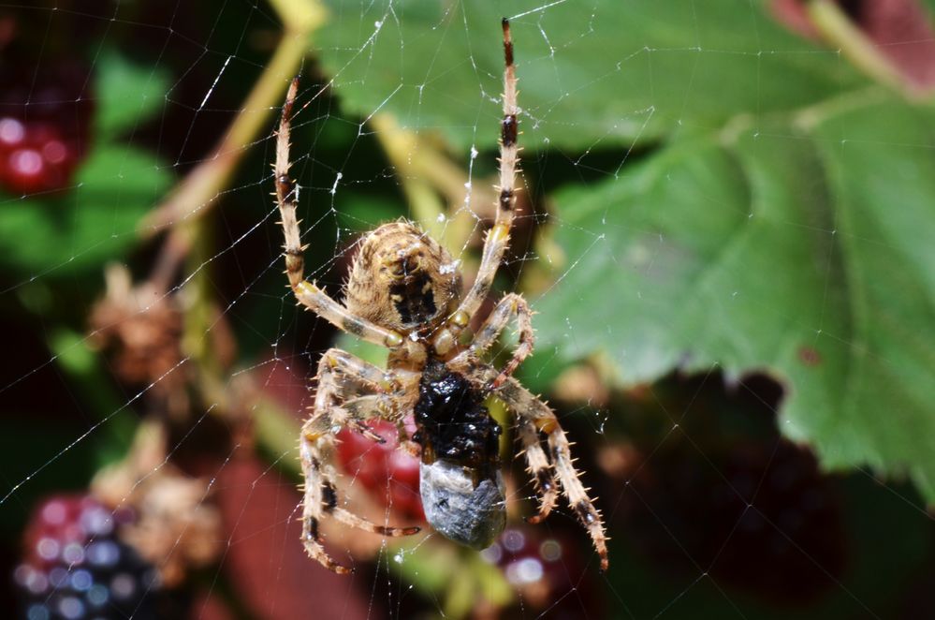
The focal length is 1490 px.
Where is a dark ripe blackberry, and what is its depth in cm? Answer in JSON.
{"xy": [741, 517], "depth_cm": 11.5}
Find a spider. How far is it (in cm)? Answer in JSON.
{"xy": [428, 371], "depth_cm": 10.2}
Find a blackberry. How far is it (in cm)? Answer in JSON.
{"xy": [383, 467], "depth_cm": 11.2}
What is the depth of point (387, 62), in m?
0.109
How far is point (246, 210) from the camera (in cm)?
12.1
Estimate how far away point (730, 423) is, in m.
0.117
